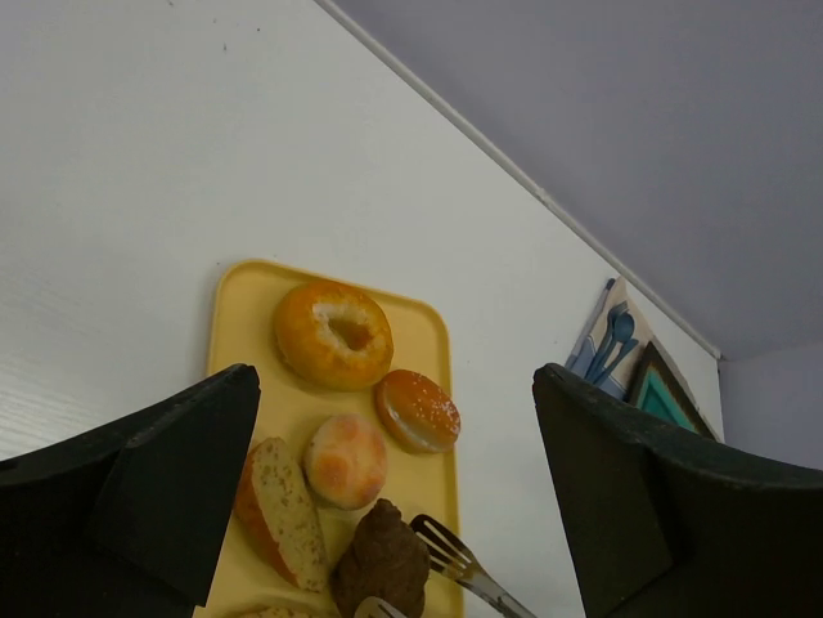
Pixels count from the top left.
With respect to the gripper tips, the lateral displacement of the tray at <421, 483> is one centimetre right.
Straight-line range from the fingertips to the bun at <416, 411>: twenty-six centimetres.
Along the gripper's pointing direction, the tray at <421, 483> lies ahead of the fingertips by eight centimetres.
